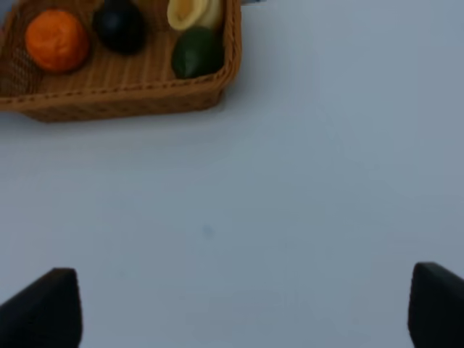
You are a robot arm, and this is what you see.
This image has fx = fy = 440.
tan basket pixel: x=109, y=97
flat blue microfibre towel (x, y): No flat blue microfibre towel in view.
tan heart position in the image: Not found.
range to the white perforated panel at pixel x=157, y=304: Not in this picture.
